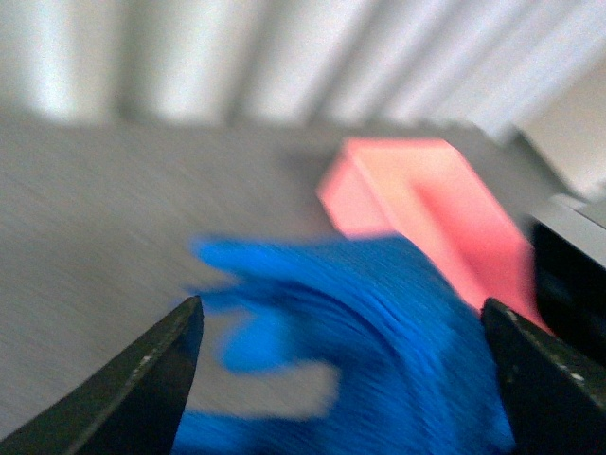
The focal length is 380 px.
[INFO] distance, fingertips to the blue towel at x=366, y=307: 0.009 m
